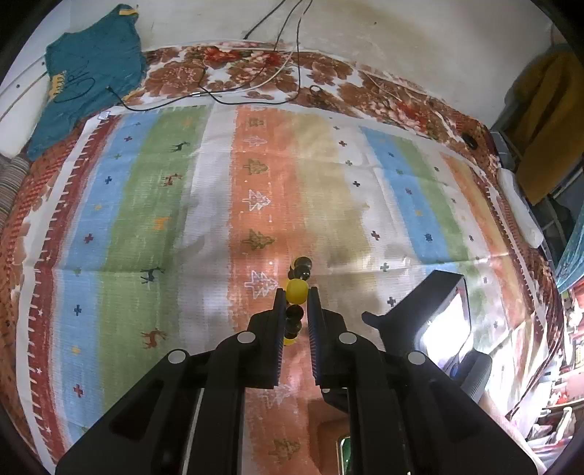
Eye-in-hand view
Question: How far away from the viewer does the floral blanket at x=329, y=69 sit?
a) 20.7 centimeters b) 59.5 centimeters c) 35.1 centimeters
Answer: b)

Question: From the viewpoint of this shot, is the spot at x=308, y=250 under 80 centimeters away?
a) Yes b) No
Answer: a)

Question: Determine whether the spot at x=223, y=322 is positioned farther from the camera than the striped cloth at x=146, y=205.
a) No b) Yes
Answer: a)

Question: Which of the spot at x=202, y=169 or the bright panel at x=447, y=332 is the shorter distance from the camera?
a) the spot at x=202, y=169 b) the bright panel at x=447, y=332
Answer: b)

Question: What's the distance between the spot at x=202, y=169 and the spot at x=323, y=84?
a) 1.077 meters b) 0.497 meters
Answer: b)

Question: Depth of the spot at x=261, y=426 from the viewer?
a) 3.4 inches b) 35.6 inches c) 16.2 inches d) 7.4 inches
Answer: d)

